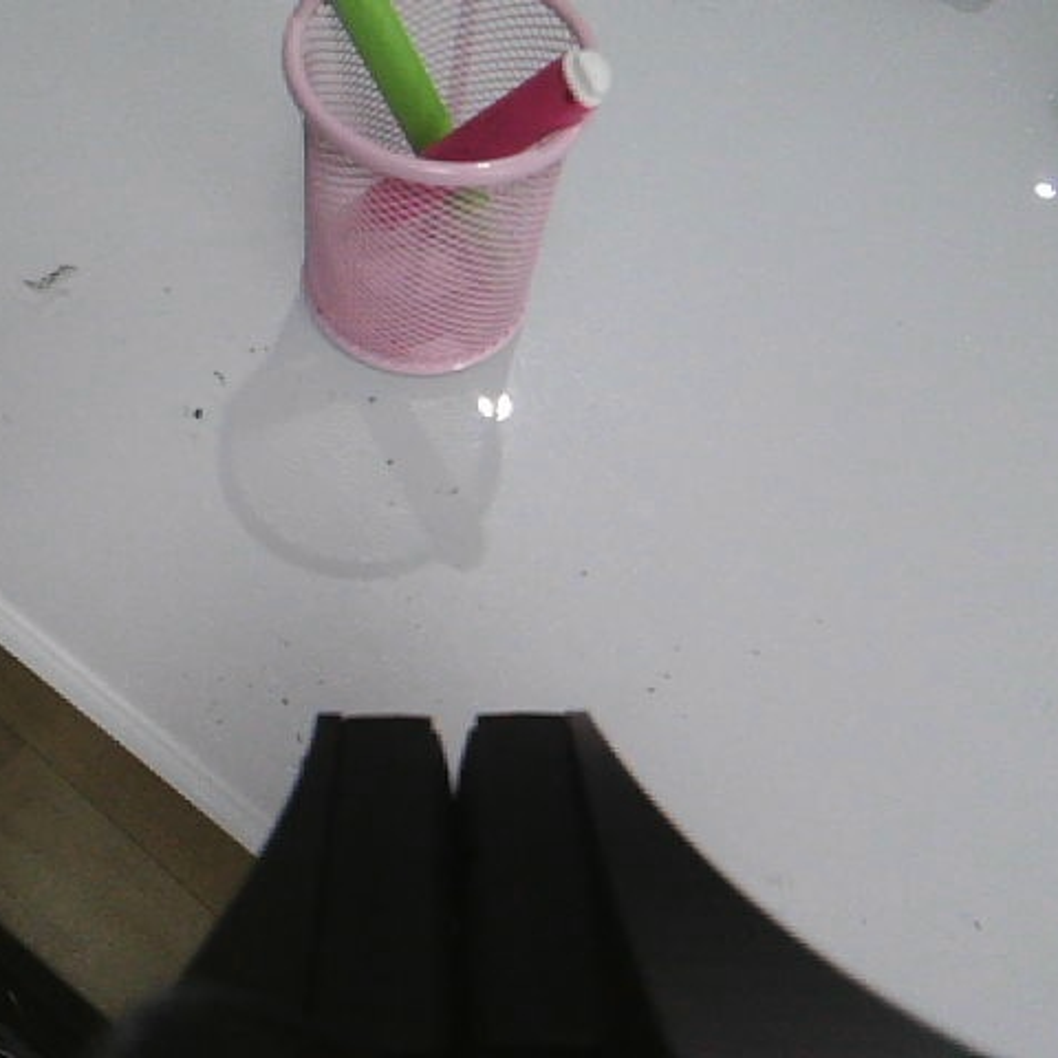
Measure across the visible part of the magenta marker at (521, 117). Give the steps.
Physical span ≈ 1.5 cm
Opposite edges: (506, 96), (536, 139)
Apparent span = √((536 - 506)² + (139 - 96)²) = 52 px
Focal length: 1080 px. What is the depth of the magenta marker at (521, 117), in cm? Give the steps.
Distance from the camera = focal length · physical span / apparent span = 1080 · 1.5 / 52 = 31.2 cm
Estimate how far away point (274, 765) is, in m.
0.309
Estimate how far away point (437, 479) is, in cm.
35.7
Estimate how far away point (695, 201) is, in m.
0.426
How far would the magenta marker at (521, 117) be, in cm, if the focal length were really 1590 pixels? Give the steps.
Distance from the camera = focal length · physical span / apparent span = 1590 · 1.5 / 52 = 45.9 cm
